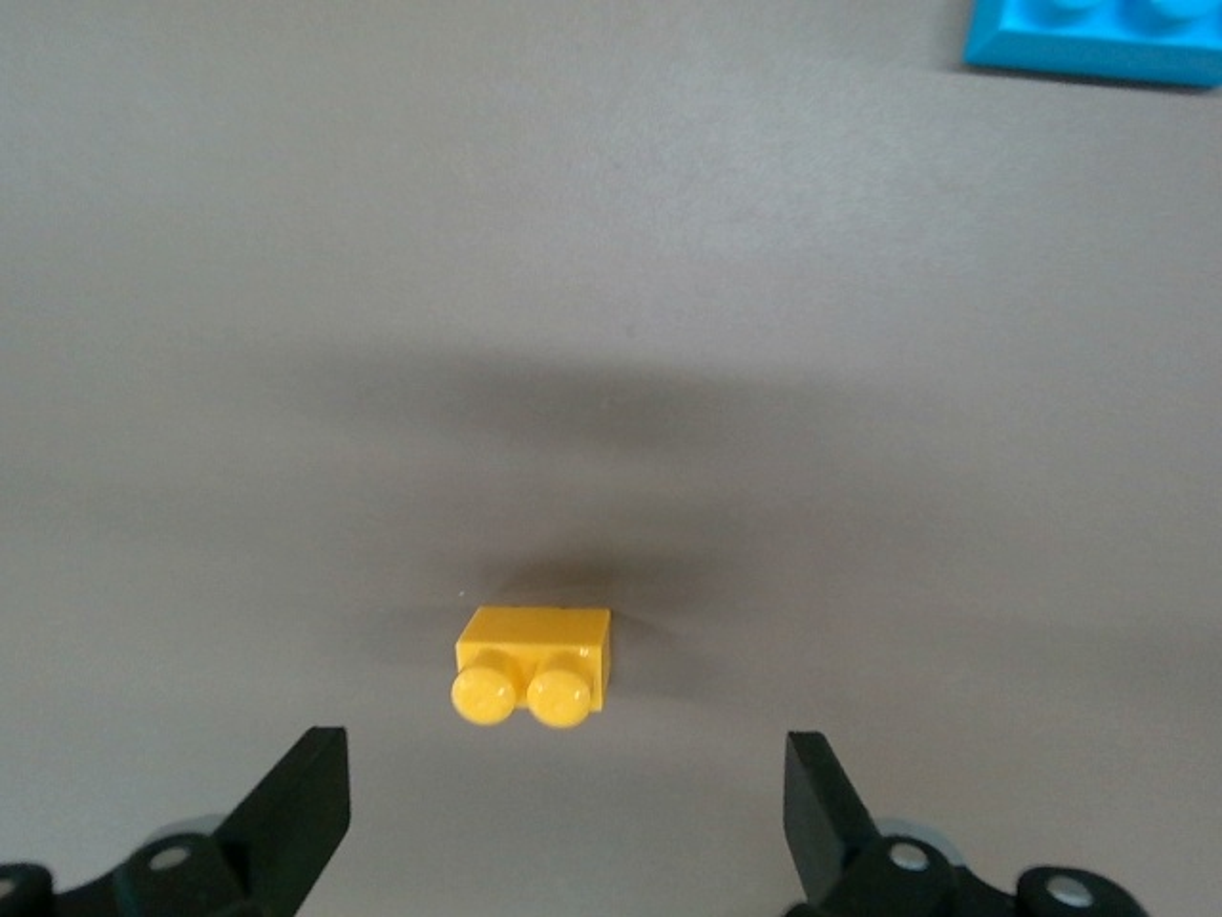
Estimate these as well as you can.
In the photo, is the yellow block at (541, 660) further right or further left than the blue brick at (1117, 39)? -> left
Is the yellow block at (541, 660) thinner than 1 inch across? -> No.
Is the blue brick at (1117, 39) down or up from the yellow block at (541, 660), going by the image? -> up
